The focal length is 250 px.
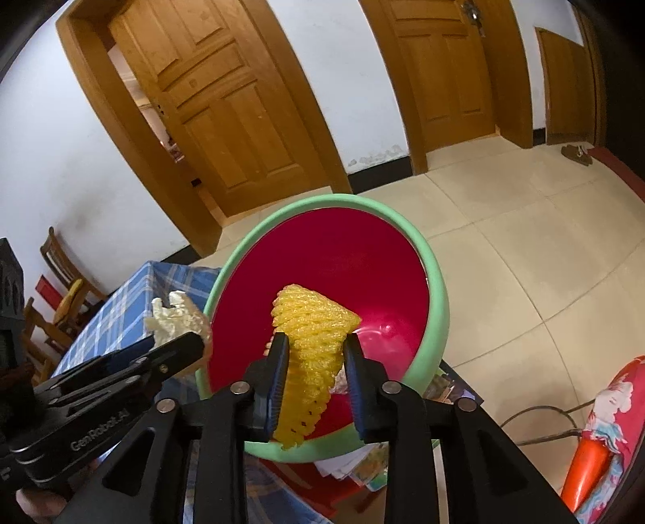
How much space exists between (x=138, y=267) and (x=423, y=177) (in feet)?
6.290

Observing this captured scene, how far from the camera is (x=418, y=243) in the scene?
0.585 feet

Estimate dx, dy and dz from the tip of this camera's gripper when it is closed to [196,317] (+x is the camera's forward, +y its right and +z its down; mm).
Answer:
(22, -81, -9)

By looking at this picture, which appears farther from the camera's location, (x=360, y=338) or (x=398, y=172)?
(x=398, y=172)

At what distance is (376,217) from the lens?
225 millimetres

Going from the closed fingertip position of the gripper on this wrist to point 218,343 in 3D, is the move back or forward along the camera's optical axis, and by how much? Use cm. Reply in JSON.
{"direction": "forward", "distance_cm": 12.7}

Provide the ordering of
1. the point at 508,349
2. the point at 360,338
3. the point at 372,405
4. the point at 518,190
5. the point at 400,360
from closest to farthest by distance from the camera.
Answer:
the point at 372,405, the point at 400,360, the point at 360,338, the point at 508,349, the point at 518,190

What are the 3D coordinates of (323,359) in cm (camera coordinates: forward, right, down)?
(10.3, 0.3, 3.6)

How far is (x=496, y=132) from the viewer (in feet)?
4.012

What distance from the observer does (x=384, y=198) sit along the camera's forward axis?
1.165 m

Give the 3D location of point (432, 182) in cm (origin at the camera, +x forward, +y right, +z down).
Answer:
(111.5, 59.5, -47.8)

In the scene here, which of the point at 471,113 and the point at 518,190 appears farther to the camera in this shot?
the point at 471,113

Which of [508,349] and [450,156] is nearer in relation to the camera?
[508,349]

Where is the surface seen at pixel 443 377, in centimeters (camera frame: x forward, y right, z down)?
(33.6, 20.1, 16.2)

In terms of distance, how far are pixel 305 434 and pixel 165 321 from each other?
0.368 feet

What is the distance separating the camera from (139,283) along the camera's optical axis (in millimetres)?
341

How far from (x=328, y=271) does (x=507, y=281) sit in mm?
692

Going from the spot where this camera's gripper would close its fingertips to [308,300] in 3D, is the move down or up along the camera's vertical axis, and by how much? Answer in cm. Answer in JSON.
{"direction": "up", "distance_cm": 2.4}

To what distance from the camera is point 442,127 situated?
121.7 cm

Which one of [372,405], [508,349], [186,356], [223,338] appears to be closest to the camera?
[372,405]

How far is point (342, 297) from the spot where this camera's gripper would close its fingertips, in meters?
0.246

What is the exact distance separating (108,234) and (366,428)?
6.005ft

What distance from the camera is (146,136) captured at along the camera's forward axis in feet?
3.211

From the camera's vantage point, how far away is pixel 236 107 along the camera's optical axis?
108.5cm

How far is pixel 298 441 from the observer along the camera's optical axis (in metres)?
0.097

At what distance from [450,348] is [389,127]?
39.55 inches

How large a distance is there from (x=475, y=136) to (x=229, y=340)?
186.0cm
